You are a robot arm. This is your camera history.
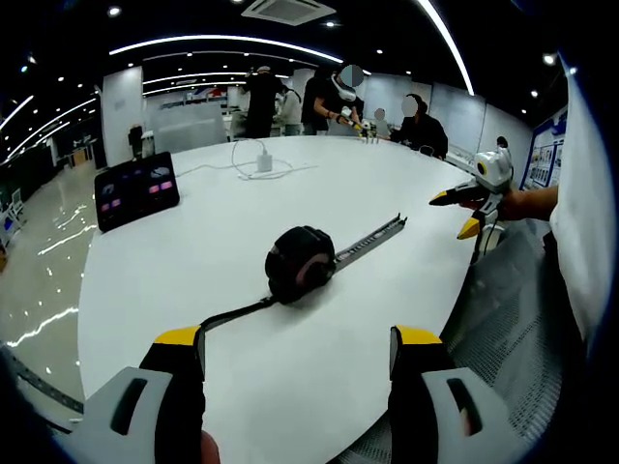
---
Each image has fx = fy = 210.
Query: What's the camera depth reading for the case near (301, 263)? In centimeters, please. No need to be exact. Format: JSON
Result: {"value_cm": 21}
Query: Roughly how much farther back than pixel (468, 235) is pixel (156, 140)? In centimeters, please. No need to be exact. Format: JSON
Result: {"value_cm": 54}
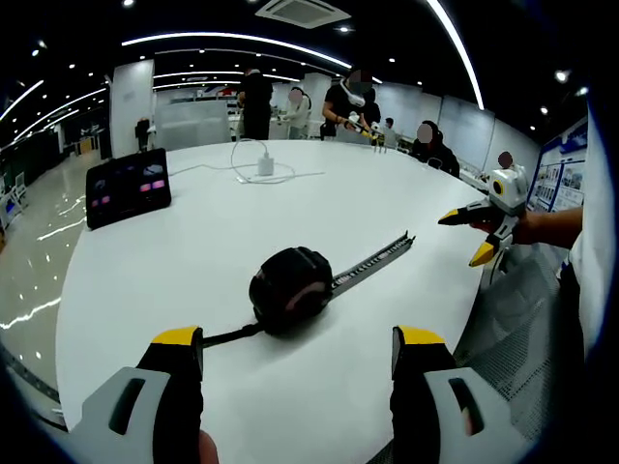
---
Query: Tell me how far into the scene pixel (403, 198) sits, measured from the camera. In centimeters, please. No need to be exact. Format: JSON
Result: {"value_cm": 63}
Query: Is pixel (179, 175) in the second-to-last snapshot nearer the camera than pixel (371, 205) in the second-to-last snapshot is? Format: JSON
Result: {"value": false}
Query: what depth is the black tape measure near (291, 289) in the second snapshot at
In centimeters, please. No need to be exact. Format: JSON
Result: {"value_cm": 17}
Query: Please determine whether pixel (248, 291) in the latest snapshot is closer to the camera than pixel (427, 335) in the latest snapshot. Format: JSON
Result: {"value": false}
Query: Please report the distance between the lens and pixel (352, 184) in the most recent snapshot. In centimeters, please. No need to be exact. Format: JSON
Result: {"value_cm": 65}
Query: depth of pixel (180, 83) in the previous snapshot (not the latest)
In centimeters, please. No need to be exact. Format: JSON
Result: {"value_cm": 393}
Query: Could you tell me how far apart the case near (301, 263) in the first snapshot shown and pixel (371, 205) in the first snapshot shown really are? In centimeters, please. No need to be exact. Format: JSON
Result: {"value_cm": 36}
